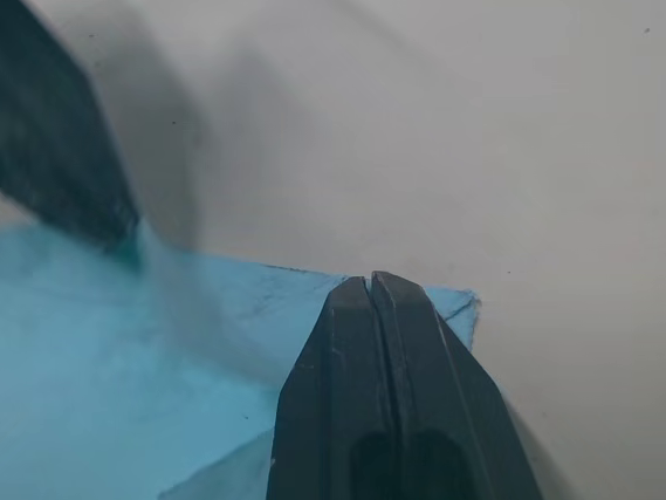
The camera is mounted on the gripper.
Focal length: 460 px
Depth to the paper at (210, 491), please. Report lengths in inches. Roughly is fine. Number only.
3
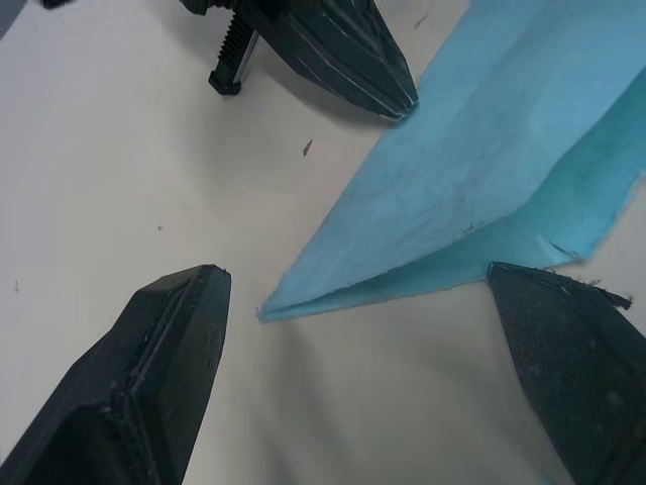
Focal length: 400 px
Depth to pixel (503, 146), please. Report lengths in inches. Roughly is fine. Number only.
4
